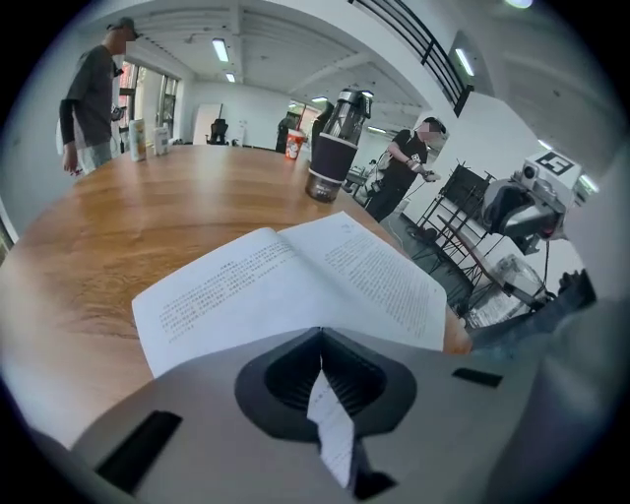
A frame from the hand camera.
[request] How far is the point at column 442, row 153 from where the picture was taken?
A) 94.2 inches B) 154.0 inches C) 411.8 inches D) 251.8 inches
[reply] A) 94.2 inches
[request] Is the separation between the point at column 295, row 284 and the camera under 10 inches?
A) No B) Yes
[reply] B) Yes
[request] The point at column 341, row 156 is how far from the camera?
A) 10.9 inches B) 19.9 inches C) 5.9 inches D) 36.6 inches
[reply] A) 10.9 inches
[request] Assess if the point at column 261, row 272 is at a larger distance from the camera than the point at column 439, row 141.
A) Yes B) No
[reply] B) No
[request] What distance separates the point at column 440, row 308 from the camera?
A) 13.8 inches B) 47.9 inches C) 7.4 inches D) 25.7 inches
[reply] C) 7.4 inches
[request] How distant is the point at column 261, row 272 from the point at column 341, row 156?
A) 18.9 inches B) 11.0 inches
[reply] B) 11.0 inches
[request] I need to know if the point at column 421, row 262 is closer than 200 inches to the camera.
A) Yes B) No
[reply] A) Yes
